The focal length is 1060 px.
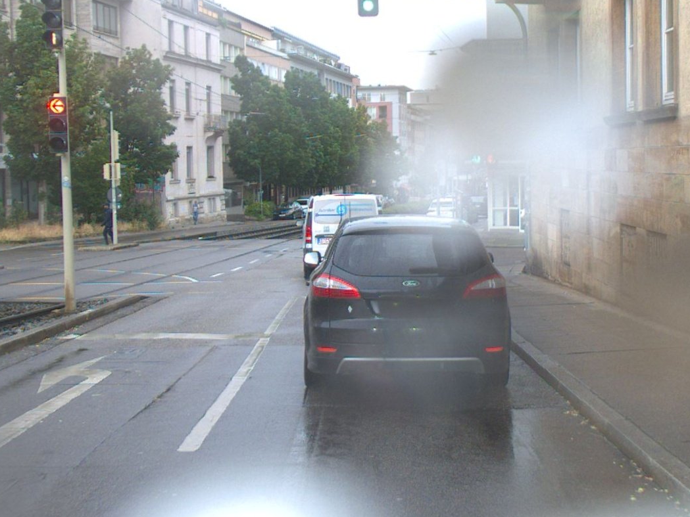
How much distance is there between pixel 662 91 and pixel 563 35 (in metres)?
5.93

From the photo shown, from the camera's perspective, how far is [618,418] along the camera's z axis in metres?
7.41

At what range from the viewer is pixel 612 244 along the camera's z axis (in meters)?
15.4

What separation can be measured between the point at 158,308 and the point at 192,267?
1347 centimetres

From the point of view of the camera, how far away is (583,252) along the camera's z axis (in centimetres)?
1743

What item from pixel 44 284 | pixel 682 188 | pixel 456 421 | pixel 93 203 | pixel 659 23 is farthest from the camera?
pixel 93 203

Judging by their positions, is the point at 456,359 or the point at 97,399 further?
the point at 97,399

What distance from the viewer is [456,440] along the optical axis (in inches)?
325

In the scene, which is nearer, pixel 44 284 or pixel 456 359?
pixel 456 359

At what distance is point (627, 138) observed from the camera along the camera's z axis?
14.3 m

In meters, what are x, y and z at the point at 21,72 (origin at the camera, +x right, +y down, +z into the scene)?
(-16.15, -8.87, 53.44)

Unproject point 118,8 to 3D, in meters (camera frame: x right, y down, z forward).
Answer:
(-14.80, -15.62, 69.43)

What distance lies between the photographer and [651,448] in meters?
6.40

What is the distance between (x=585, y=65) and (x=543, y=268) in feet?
18.9

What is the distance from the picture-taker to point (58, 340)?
42.8ft

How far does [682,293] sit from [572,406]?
423 centimetres

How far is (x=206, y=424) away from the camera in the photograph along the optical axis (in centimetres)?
790

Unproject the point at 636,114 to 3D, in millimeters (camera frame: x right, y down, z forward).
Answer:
(3792, -1781, 13607)

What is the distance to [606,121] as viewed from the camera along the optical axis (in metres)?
15.4

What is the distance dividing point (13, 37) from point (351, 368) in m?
53.9

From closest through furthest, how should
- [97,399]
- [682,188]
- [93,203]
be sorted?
[97,399] < [682,188] < [93,203]

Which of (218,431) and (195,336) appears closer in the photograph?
(218,431)

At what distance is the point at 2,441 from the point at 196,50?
7102 centimetres
